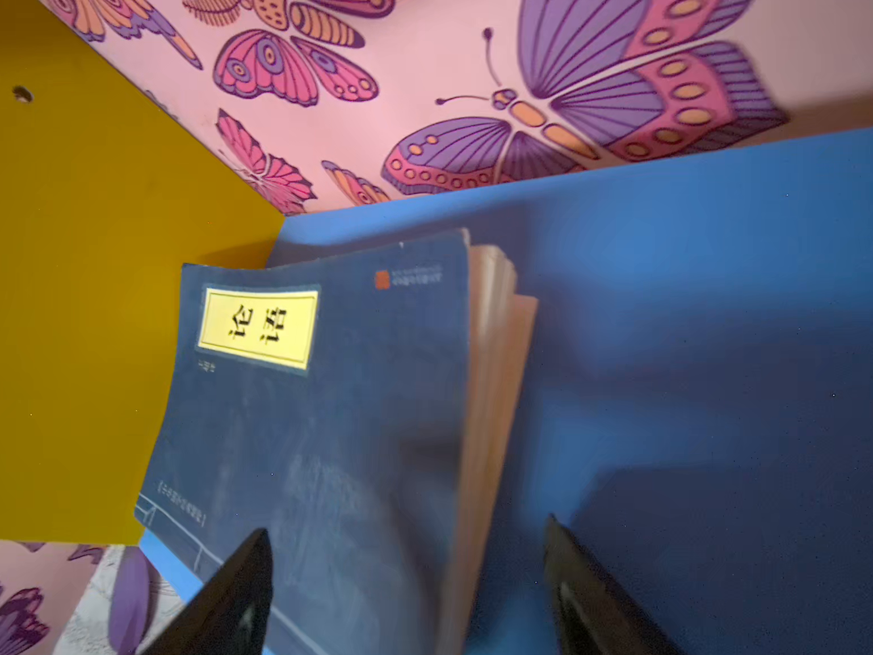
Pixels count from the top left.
**tcp to the yellow label along the approach axis, how far
Use a full sentence.**
The approach depth from the fingertips to the yellow label is about 9.6 centimetres.

**Move the jaws to point at the book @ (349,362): how far each way? Use a full sentence.**
The horizontal and vertical correction to target the book is 1.8 centimetres left and 1.8 centimetres up.

**how far up or down should you move the gripper, in its own frame, to line up on the yellow label? Use a full sentence.**
The tool-frame vertical offset from the gripper line to the yellow label comes out to 1.2 centimetres up.

**What advance is still needed to bring the fingertips level with the book? Use a full sentence.**
Depth-wise, along the approach, the book lies in front of the fingers by 5.4 centimetres.

**How far left or right of the fingertips is the yellow label? Use a full sentence.**
Laterally, the yellow label lies away from the gripper tips by 6.6 centimetres left.

